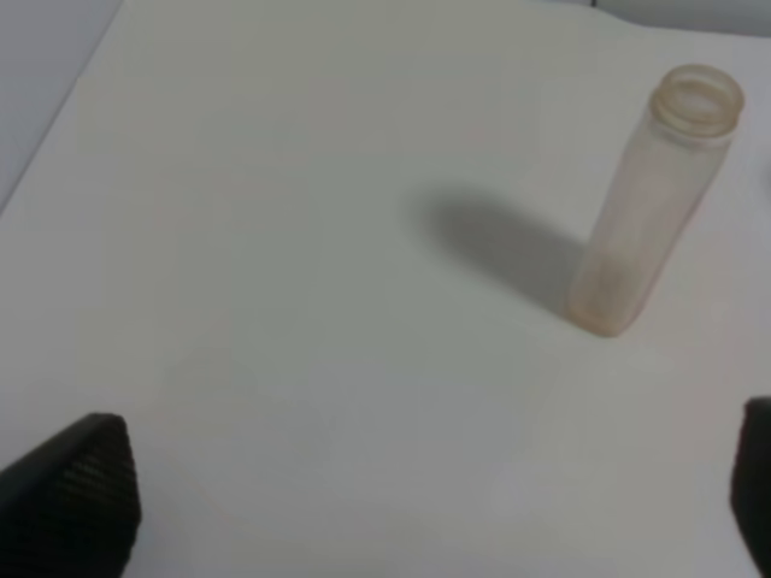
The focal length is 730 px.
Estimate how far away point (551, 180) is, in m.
0.453
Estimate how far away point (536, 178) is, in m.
0.453
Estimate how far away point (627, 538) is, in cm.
30.4
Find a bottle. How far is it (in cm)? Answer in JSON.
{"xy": [676, 151], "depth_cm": 29.7}
